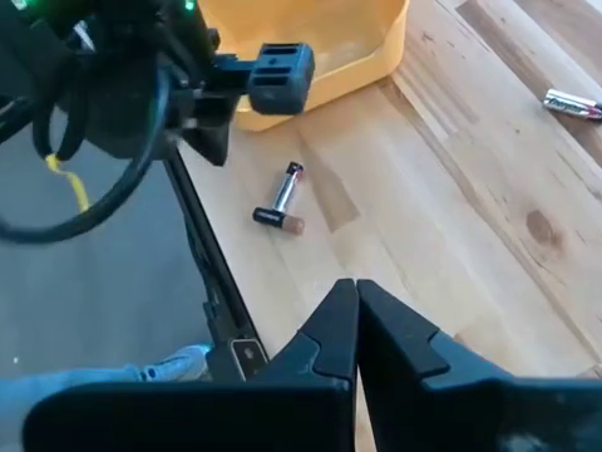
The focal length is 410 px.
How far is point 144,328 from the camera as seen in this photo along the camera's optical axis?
1.385 meters

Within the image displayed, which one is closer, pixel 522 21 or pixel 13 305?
pixel 522 21

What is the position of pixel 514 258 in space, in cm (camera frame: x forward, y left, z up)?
(31.3, -16.9, -2.5)

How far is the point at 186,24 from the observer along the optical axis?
240 millimetres

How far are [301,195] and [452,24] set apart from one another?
22.0cm

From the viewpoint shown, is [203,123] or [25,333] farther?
[25,333]

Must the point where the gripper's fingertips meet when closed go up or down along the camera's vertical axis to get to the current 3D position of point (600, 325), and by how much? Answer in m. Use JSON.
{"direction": "down", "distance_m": 0.053}

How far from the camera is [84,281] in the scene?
154.3 cm

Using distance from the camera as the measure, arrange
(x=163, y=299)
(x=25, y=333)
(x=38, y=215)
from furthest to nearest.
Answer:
1. (x=38, y=215)
2. (x=25, y=333)
3. (x=163, y=299)

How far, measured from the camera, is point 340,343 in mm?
69

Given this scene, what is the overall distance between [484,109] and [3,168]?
2.176 meters

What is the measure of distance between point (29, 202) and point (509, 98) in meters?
1.967

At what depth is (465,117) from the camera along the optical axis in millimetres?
357

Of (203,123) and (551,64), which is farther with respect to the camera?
(551,64)

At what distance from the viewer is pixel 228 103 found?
0.282m

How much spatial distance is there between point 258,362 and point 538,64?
352 millimetres

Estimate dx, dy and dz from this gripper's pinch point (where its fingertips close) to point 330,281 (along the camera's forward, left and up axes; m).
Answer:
(0.249, -0.010, -0.030)

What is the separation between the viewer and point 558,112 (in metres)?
0.331

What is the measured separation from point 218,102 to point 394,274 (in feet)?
0.634

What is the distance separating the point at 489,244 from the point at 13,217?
2020mm

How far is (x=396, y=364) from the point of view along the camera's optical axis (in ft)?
0.217

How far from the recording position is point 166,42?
0.759 ft

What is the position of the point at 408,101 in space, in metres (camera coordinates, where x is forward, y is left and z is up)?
(0.380, -0.101, 0.118)

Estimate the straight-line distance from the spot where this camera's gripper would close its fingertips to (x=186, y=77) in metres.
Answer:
0.190

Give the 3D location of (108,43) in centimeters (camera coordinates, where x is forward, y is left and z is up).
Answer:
(23.5, 10.9, 10.3)

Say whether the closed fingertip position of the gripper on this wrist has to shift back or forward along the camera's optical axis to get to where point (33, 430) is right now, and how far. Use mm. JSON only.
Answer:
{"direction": "back", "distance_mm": 71}

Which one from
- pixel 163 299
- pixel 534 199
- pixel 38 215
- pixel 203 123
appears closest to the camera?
pixel 203 123
